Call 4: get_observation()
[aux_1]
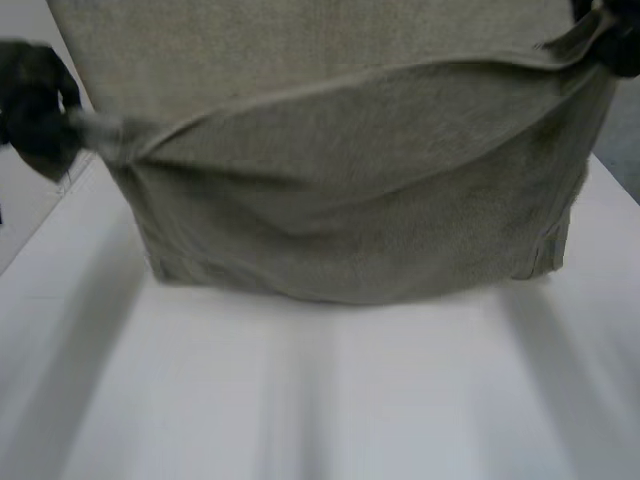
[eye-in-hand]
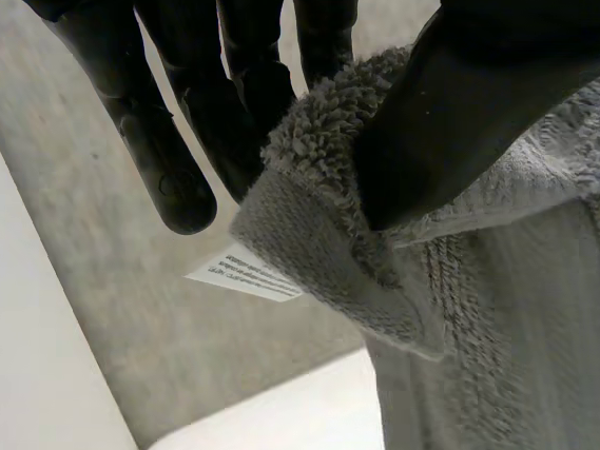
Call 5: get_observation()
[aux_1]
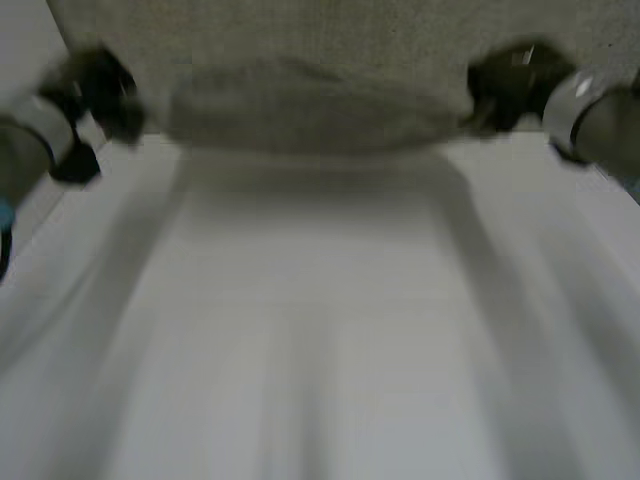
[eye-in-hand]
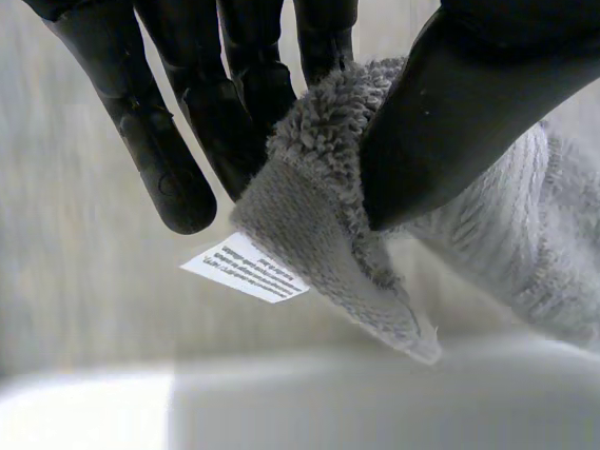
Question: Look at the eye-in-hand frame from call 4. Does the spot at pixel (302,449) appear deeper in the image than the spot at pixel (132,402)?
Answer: No.

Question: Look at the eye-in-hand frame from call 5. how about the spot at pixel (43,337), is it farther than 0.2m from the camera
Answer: Yes.

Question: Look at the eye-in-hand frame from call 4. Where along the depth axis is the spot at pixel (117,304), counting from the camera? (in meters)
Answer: It's 0.673m away.

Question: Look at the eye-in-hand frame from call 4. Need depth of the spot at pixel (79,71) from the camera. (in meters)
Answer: The camera is 0.639m from the spot at pixel (79,71).

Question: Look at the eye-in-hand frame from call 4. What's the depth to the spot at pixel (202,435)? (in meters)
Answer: Maybe 0.652m.

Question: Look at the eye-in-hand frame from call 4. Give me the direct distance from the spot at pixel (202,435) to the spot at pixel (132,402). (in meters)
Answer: They're about 0.136m apart.

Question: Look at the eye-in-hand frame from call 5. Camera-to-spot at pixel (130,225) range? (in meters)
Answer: Close to 0.539m.

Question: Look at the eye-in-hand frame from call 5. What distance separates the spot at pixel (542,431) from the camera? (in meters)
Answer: Roughly 0.451m.

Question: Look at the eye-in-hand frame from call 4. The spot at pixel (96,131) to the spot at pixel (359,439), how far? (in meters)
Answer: They're about 0.587m apart.

